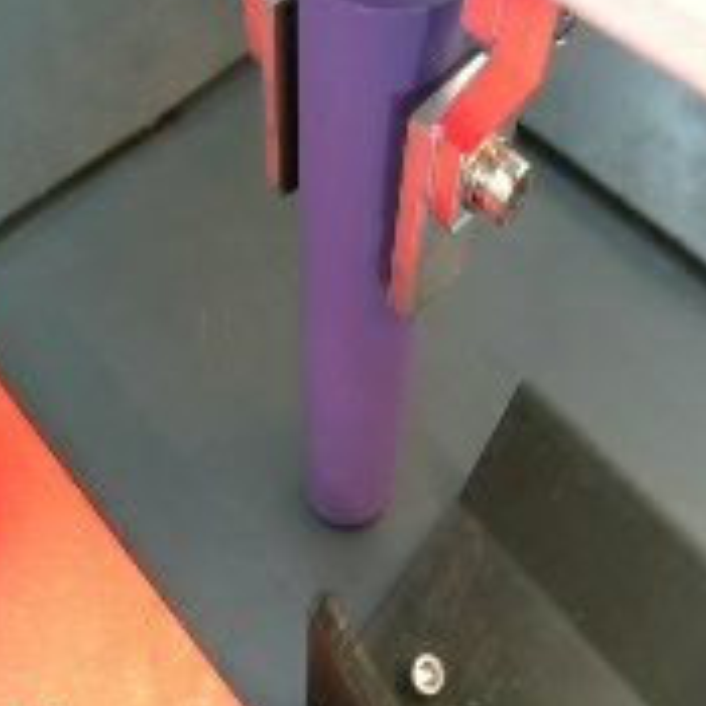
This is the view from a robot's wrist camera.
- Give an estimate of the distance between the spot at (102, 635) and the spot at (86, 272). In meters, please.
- 0.152 m.
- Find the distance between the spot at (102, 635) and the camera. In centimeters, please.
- 15.8 cm.
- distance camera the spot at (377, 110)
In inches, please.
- 5.1 in.
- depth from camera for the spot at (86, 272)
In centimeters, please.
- 27.4 cm.
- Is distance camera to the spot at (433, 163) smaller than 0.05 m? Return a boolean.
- False
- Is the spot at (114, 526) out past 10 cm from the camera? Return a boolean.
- True
